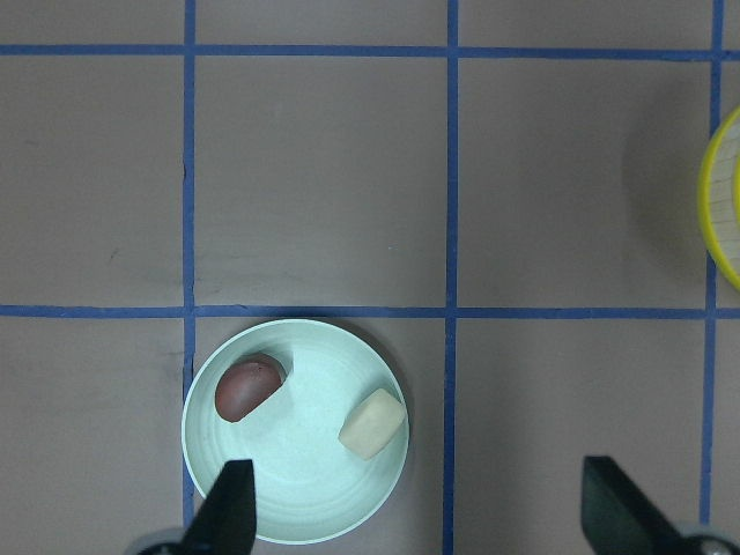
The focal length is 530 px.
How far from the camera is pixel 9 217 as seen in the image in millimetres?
492

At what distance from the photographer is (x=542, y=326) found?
497mm

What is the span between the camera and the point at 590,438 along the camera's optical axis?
50.0 cm

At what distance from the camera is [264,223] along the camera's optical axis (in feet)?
1.619

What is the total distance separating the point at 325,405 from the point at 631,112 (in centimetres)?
39.2

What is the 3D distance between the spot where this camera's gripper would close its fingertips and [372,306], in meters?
0.337

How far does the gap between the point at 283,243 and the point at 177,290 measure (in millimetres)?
108

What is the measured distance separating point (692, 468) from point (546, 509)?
14.3cm

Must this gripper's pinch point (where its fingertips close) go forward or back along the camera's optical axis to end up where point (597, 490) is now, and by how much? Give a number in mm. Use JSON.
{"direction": "back", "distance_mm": 24}

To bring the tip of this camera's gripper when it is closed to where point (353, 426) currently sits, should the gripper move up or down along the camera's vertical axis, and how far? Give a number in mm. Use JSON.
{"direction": "down", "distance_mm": 67}

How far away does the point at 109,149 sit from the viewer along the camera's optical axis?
491mm

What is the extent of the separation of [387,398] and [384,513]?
126 millimetres

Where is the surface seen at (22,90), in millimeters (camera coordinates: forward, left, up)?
(490, 325, 171)

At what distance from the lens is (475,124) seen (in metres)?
0.493

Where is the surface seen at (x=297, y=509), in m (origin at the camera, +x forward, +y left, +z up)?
(0.491, 0.071, -0.214)

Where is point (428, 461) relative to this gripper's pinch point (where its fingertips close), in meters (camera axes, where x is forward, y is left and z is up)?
(0.339, -0.038, -0.115)

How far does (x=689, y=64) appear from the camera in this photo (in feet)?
1.620

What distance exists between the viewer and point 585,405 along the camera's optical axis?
0.499m

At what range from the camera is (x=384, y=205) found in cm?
49.4

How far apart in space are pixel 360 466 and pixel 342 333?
0.421 feet

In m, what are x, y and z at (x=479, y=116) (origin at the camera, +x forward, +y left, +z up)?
(0.493, -0.096, 0.148)

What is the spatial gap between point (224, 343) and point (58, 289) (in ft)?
0.557
